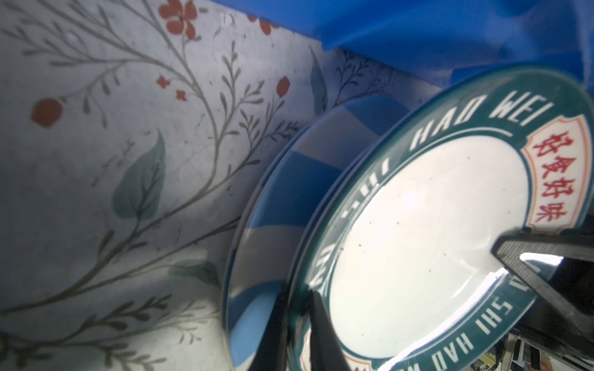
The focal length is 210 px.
distance camera to the surface at 238,143:
9.6 cm.
distance camera to the surface at 186,187:
8.7 cm.
distance camera to the surface at 58,151:
6.4 cm.
